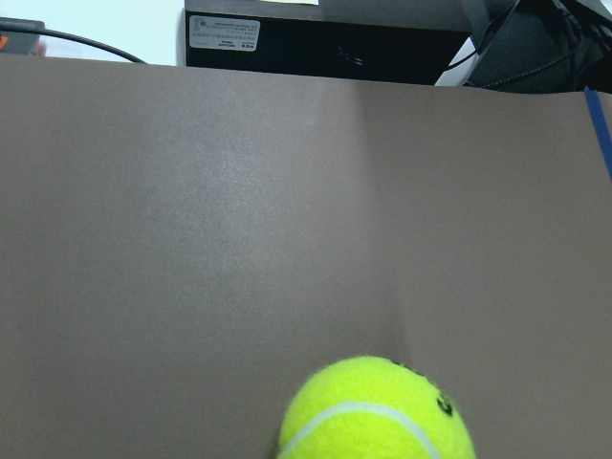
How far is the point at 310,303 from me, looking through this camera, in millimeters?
209 millimeters from the camera.

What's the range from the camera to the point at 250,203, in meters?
0.22 meters or so.

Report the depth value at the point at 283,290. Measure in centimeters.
It's about 21 centimeters away.

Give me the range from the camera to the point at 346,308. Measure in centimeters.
Roughly 21 centimeters.

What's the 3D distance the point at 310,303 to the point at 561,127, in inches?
Straight line: 8 inches.

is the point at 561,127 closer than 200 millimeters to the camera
No.

